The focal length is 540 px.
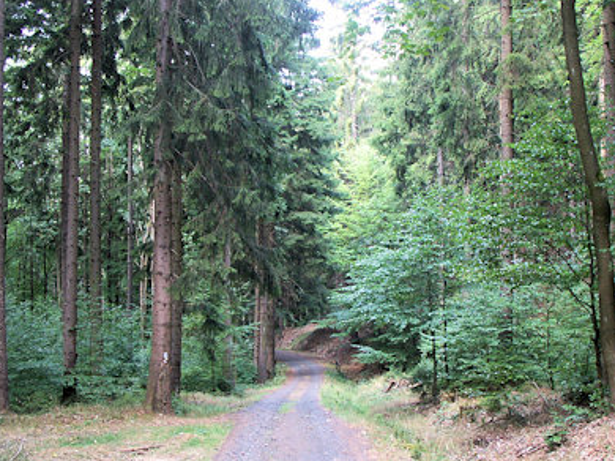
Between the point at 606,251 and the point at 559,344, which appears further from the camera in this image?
the point at 559,344

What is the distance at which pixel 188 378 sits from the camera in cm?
2066

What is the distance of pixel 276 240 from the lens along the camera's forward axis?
2575 cm

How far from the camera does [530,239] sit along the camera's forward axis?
28.7ft

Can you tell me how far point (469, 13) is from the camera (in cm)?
1443

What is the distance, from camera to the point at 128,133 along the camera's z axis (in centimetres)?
1272

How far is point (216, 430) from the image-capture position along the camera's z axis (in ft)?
35.9

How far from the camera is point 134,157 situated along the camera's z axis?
26.9 meters

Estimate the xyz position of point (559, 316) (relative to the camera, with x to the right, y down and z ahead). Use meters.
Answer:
(5.10, 1.74, 10.62)

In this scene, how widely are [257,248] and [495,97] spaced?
319 inches

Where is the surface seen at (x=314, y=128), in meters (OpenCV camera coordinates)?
(0.33, -4.30, 22.94)

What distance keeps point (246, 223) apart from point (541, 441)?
8651mm

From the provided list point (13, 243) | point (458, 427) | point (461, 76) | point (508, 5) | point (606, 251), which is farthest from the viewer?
point (13, 243)

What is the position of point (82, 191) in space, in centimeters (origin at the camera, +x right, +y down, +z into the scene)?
(-1197, -206, 2980)

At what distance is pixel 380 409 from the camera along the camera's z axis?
14.7 meters

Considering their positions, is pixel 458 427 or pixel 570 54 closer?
pixel 570 54

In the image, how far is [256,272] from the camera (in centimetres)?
1615

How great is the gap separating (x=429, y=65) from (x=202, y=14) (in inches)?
347

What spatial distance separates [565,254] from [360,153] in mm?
31757

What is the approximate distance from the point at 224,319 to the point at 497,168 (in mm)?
11711

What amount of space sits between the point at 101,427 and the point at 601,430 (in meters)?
9.00

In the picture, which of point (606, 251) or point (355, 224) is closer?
point (606, 251)

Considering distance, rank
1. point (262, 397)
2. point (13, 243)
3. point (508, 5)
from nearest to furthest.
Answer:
point (508, 5)
point (262, 397)
point (13, 243)
